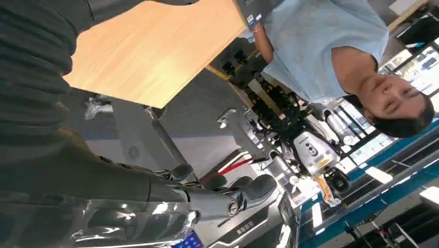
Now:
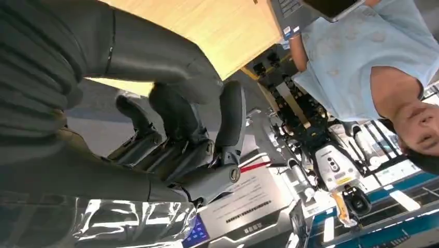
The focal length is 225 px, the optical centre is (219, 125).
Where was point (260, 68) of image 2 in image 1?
[229, 67]
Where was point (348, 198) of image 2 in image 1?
[330, 179]
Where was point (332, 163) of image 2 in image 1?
[310, 148]
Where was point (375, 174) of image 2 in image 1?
[350, 155]
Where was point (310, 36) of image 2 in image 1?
[272, 27]
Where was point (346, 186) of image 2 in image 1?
[326, 168]
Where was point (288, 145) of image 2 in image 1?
[267, 139]
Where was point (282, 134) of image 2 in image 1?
[260, 129]
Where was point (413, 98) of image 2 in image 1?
[371, 72]
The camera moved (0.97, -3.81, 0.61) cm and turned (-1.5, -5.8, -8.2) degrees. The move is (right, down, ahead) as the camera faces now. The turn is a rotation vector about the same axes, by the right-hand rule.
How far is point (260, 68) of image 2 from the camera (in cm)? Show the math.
In image 1: (229, 67)
Lens distortion: small
With the camera's turn undone = (229, 67) rotated by (1.5, 5.8, 8.2) degrees = (261, 64)
Shift in y = 64 - 68 = -4 px, too small to triangulate
Depth ≈ 223.9 cm
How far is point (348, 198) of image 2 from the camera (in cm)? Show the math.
In image 1: (330, 179)
Lens distortion: small
With the camera's turn undone = (330, 179) rotated by (1.5, 5.8, 8.2) degrees = (350, 193)
Shift in y = 193 - 198 = -5 px, too small to triangulate
Depth ≈ 186.5 cm
